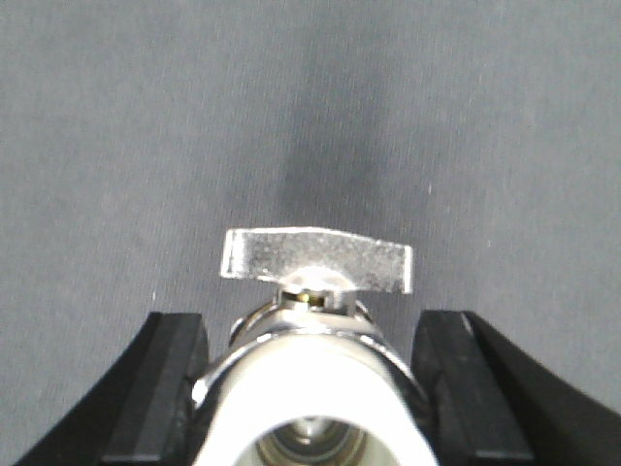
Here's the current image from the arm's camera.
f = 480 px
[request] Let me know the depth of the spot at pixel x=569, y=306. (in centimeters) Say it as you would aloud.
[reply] Twenty-eight centimetres
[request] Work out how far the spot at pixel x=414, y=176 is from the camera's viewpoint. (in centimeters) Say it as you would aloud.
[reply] Twenty-nine centimetres
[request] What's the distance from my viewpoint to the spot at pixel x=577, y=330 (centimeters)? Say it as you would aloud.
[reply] Twenty-eight centimetres
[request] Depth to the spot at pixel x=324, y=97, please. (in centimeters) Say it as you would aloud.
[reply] Thirty centimetres
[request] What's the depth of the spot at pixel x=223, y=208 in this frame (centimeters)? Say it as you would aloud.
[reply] Twenty-nine centimetres
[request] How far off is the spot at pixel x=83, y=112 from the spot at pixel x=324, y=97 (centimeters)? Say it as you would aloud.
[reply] Fifteen centimetres
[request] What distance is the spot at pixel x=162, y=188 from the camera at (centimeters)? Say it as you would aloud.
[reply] Twenty-nine centimetres
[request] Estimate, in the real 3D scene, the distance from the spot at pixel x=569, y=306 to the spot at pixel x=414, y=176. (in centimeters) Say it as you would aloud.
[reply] Twelve centimetres
